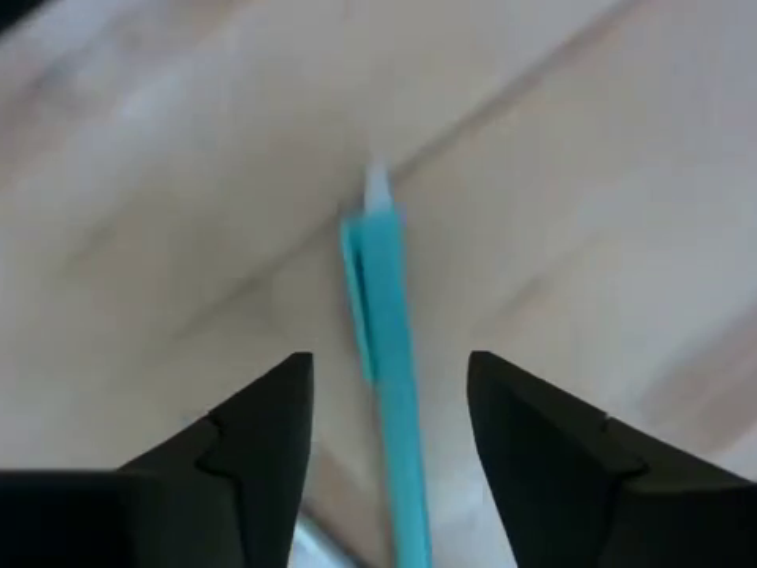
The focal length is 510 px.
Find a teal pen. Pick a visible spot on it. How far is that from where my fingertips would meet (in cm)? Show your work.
Where the fingertips would meet: pixel (394, 378), depth ≈ 11.0 cm
Teal pen: pixel (385, 355), depth ≈ 11.7 cm
Ahead = object depth − fingertip depth = 11.7 − 11.0 = 0.7 cm
Right of the fingertips ≈ -0.1 cm
Down from the fingertips ≈ -0.4 cm
Straight-line distance = √(ahead² + right² + down²) = √(0.7² + (-0.1)² + (-0.4)²) = 0.8 cm
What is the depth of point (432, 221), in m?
0.114
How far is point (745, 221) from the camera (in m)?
0.131
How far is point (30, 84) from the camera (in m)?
0.091
